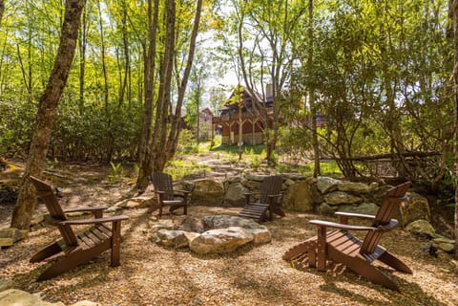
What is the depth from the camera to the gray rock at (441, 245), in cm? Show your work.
Opposite edges: (431, 242), (454, 247)
Physical span across the line of sight ≈ 34.3 cm
Apparent span = √((454 - 431)² + (247 - 242)²) = 24 px
Focal length ≈ 260 px
Distance = focal length · physical span / apparent span = 260 · 34.3 / 24 = 371.6 cm
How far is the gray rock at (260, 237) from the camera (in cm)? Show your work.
Opposite edges: (249, 232), (271, 232)
Physical span across the line of sight ≈ 31.1 cm
Apparent span = 271 - 249 = 22 px
Distance = focal length · physical span / apparent span = 260 · 31.1 / 22 = 367.5 cm
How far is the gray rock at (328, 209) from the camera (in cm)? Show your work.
Opposite edges: (317, 206), (334, 212)
Physical span across the line of sight ≈ 38.6 cm
Apparent span = √((334 - 317)² + (212 - 206)²) = 18 px
Distance = focal length · physical span / apparent span = 260 · 38.6 / 18 = 557.6 cm
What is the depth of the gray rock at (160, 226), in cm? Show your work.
Opposite edges: (149, 230), (174, 225)
Physical span across the line of sight ≈ 42.7 cm
Apparent span = √((174 - 149)² + (230 - 225)²) = 25 px
Distance = focal length · physical span / apparent span = 260 · 42.7 / 25 = 444.1 cm
